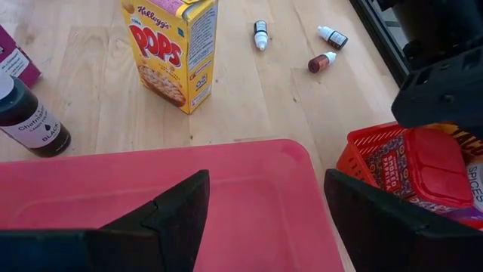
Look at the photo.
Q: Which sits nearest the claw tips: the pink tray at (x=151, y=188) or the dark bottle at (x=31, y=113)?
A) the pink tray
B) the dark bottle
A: A)
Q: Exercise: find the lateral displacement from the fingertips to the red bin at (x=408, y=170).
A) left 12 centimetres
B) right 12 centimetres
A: B)
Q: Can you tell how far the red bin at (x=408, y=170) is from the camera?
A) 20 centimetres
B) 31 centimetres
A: A)
